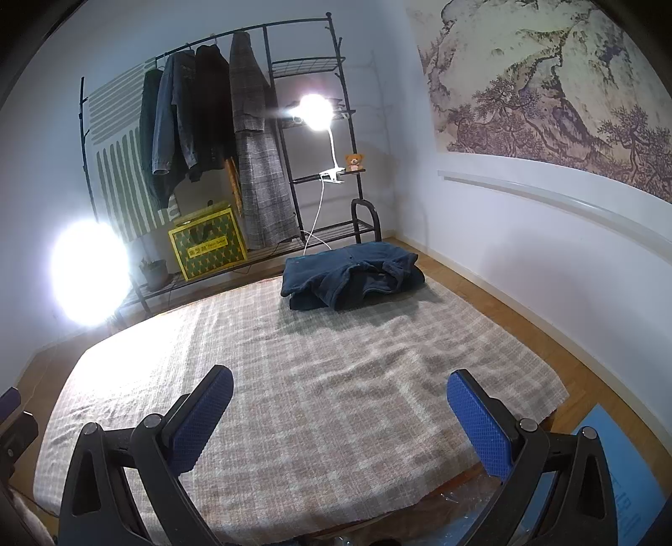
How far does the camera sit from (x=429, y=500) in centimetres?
20.8

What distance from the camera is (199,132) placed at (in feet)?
2.58

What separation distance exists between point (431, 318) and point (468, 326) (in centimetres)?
7.8

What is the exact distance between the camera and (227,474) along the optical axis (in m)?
0.26

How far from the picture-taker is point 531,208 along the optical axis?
2.306 feet

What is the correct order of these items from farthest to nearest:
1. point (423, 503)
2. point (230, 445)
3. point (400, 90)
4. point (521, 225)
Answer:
point (400, 90) → point (521, 225) → point (230, 445) → point (423, 503)

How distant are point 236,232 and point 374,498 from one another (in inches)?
47.00

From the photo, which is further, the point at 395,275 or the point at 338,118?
the point at 338,118

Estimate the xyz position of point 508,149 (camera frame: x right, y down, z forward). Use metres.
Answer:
(0.632, -0.526, 0.686)

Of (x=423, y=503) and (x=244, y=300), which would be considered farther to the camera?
(x=244, y=300)

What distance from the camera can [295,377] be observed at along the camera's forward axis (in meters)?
0.41

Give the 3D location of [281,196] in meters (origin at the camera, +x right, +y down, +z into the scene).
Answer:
(-0.246, -0.435, 1.096)

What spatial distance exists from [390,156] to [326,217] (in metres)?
0.63

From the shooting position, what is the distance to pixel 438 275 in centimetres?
132.1

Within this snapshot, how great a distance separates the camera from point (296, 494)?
23.3cm

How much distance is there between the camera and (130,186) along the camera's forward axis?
2.954 ft

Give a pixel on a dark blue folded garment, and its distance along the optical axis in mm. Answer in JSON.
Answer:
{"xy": [352, 276], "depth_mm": 562}

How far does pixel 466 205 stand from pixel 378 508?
1214 mm

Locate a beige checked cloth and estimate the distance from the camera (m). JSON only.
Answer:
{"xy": [336, 378], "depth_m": 0.394}
